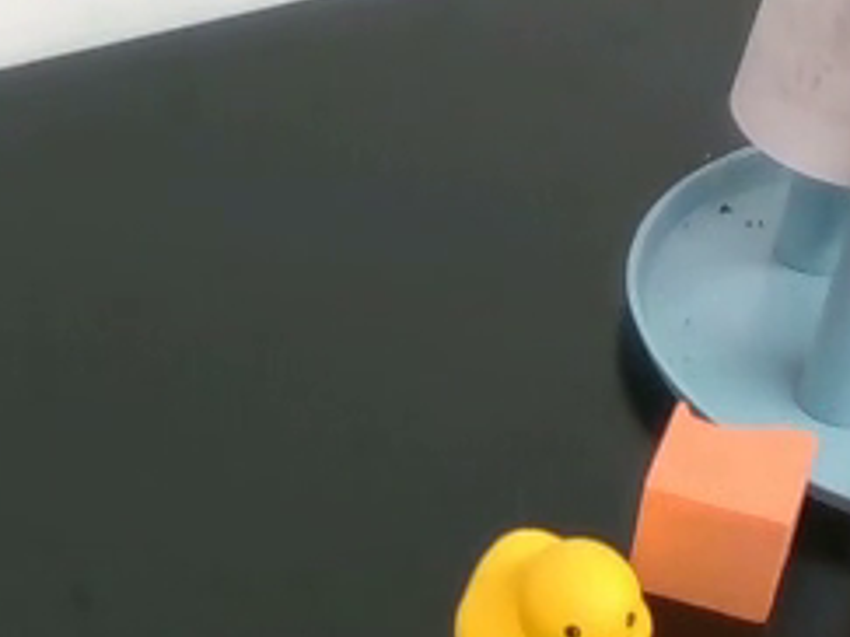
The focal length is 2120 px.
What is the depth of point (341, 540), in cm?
54.2
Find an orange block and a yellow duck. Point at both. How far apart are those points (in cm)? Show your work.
Orange block: pixel (725, 491), depth ~ 51.7 cm
Yellow duck: pixel (554, 631), depth ~ 48.6 cm
Difference in the image plane ~ 5.6 cm
Depth difference = 51.7 - 48.6 = 3.1 cm
Straight-line distance = sqrt(difference in the image plane**2 + depth difference**2) = sqrt(5.6**2 + 3.1**2) = 6.4 cm
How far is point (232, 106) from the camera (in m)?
0.699
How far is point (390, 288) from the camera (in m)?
0.627
